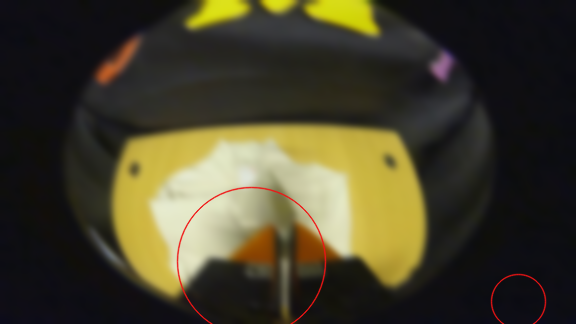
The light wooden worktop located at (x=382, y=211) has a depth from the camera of twenty-eight centimetres.
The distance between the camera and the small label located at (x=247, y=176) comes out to thirty centimetres.
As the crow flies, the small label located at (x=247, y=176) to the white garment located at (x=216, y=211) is eleven centimetres.
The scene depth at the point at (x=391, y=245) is twenty-four centimetres.
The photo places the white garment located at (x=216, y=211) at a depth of twenty-five centimetres.
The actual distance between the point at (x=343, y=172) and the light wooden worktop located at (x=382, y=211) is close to sixteen centimetres.
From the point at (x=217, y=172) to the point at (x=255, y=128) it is seventeen centimetres.
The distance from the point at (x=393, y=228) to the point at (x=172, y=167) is sixty-two centimetres.
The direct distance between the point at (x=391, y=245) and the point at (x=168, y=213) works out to fifty-six centimetres.
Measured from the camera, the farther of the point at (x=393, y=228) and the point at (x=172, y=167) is the point at (x=172, y=167).
